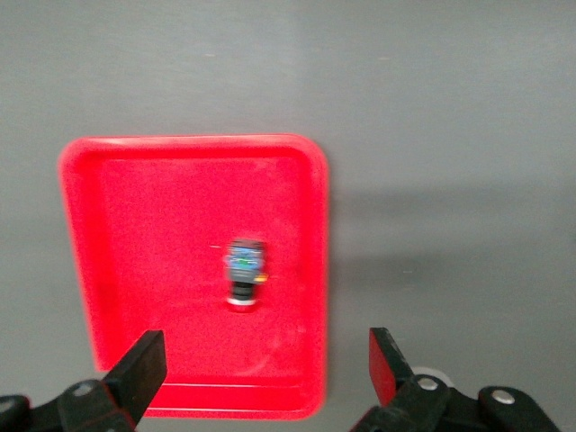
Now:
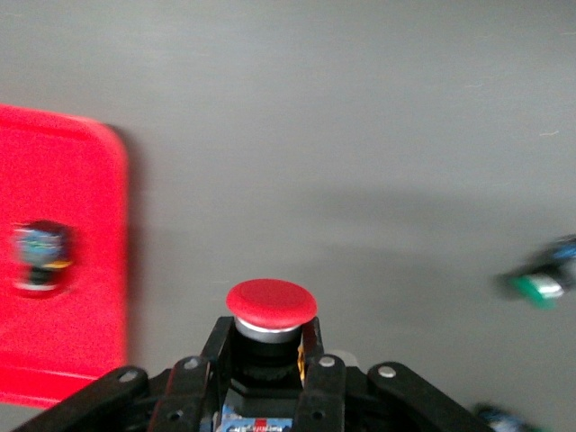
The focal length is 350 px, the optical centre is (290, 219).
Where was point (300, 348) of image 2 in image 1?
moved
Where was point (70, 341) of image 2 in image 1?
[263, 354]
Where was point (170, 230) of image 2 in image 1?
[360, 230]
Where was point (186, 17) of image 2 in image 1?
[372, 27]
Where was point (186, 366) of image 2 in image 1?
on the gripper
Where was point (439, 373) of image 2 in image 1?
out of view
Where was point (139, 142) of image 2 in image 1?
[330, 150]
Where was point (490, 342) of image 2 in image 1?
out of view
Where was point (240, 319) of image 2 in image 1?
moved
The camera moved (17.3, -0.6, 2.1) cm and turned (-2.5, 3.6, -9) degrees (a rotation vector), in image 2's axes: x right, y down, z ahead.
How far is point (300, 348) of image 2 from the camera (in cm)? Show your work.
Match in image 1: it moved, so can't triangulate
Depth ≈ 14.6 cm
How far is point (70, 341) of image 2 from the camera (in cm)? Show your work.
Match in image 1: (263, 354)
Lens distortion: small
Without the rotation = (263, 354) rotated by (2.5, -3.6, 9) degrees = (222, 330)
Parallax in x = 222 - 70 = 152 px
Pixels from centre = 222 - 290 = -68 px
Depth = (focal length × move right - pixels from centre × move ahead) / parallax = (350 × 17.3 - (-68) × 2.1) / 152 = (6055 - (-142.8)) / 152 = 6197.8 / 152 = 40.8 cm
